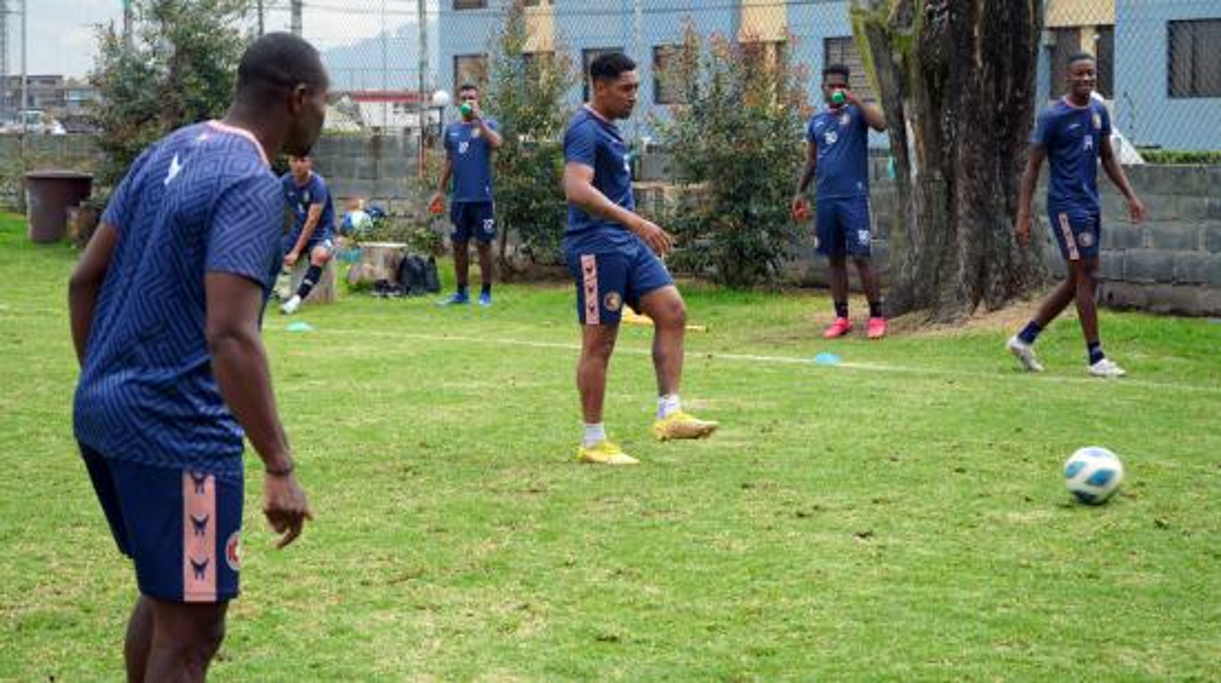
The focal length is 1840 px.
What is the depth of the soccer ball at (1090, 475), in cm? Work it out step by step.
Opposite edges: (1062, 474), (1124, 474)
Physical size ≈ 26.3 cm
Size in the image = 1124 − 1062 = 62 px
Depth = focal length × physical size / size in the image = 1840 × 26.3 / 62 = 780.5 cm
